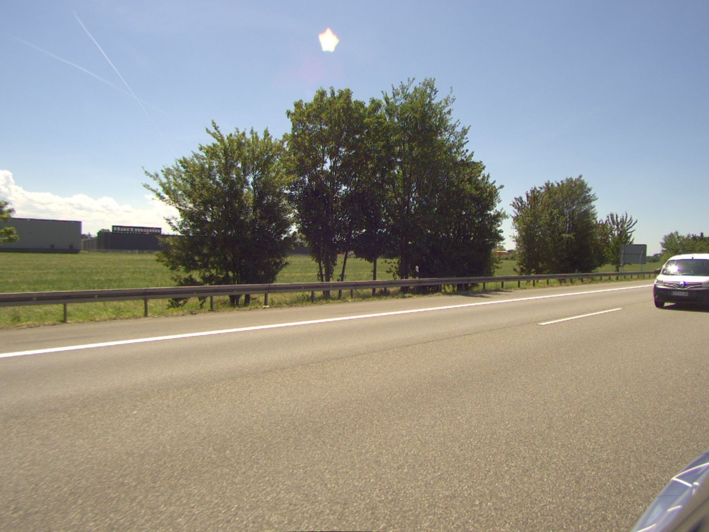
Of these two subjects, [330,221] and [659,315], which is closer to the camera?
[659,315]

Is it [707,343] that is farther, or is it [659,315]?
[659,315]

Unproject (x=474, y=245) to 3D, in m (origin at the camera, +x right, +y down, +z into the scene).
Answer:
(8.01, -1.33, 29.94)

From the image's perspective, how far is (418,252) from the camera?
88.5 ft

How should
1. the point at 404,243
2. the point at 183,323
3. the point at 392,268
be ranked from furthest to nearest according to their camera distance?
the point at 392,268, the point at 404,243, the point at 183,323

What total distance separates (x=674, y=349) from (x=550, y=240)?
35.1 meters

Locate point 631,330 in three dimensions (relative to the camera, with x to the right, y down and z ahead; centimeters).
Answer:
(594, 133, 976)

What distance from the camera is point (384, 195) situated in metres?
27.0

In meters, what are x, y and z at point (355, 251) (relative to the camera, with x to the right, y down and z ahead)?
(0.00, -0.75, 23.83)

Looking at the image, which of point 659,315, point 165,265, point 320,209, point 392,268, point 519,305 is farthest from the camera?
point 392,268

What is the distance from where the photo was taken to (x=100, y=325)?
1002cm

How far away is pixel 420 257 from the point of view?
87.9 feet

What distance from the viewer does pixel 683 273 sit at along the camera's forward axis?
1520 cm

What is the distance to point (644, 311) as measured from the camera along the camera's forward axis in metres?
13.5

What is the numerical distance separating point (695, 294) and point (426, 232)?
14.3 meters

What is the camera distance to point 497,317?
39.1 feet

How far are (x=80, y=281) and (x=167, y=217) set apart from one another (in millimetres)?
27806

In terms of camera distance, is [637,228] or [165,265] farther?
[637,228]

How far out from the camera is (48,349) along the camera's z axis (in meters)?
7.52

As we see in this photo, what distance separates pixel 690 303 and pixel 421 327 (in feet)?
39.2

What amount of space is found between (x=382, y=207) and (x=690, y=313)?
15409mm

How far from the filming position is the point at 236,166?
18324 millimetres

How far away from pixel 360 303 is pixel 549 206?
2938cm
